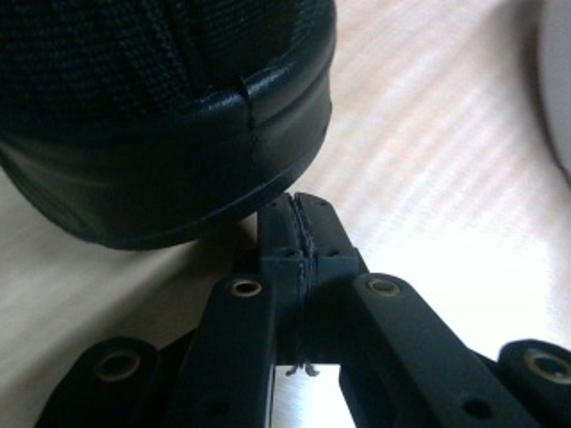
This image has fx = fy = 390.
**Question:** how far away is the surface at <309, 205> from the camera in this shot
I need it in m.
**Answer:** 0.097

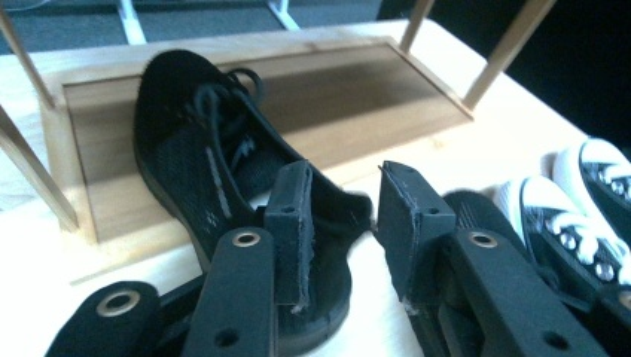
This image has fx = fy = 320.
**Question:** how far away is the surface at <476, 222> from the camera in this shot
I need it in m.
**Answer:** 0.244

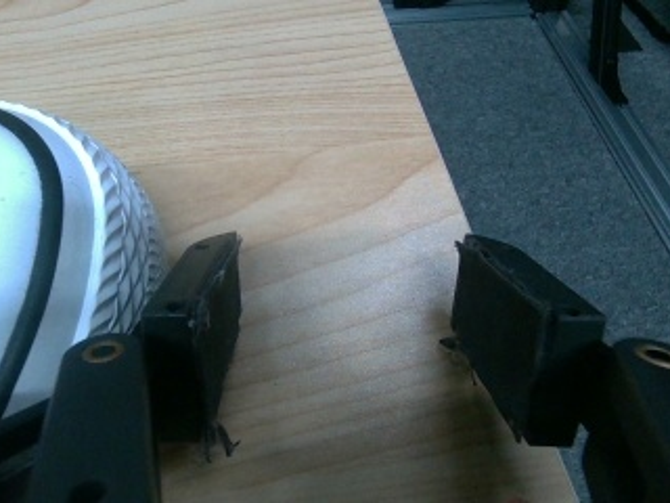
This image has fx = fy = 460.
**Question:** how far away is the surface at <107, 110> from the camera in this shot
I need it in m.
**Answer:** 0.141

